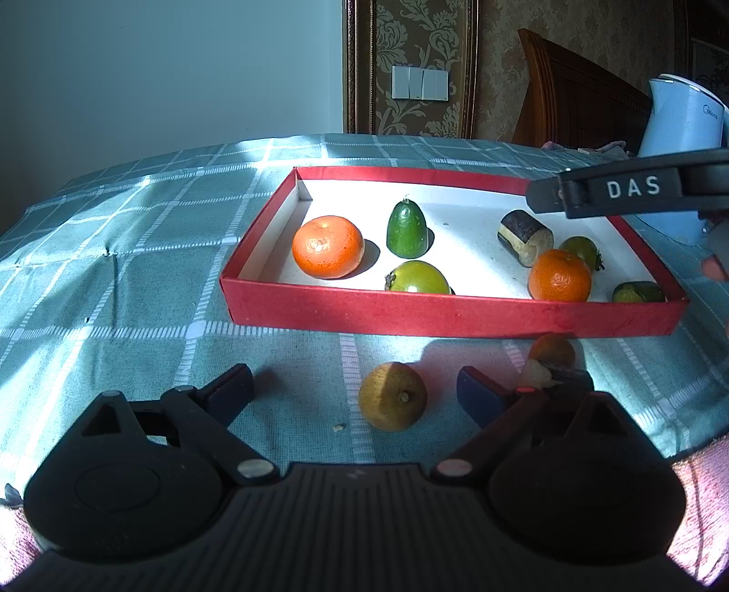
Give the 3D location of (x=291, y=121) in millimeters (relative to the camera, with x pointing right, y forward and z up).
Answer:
(-156, 760, 413)

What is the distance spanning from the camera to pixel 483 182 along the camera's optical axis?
1.013 ft

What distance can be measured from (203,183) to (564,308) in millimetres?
410

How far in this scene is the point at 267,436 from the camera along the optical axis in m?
0.13

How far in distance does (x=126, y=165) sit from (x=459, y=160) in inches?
23.61

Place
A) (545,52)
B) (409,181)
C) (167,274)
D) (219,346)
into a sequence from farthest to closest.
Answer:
(545,52) → (409,181) → (167,274) → (219,346)

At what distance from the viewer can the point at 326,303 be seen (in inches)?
6.65

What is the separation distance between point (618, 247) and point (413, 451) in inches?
10.83

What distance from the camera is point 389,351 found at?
17.6cm

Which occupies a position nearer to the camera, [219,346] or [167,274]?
[219,346]

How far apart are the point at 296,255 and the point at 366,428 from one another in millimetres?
116

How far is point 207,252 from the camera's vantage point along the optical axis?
0.835 feet

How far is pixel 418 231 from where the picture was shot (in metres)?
0.23

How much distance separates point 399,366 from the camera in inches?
5.41

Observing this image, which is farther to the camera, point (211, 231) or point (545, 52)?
point (545, 52)

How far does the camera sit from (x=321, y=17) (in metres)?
0.61

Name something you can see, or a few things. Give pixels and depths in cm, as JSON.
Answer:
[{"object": "desk", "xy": [137, 273], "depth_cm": 23.1}, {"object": "yellowish fruit", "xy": [391, 395], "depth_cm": 12.9}, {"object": "red box", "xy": [455, 314], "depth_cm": 16.5}]

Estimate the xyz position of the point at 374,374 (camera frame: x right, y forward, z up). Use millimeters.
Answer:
(8, 138, -36)
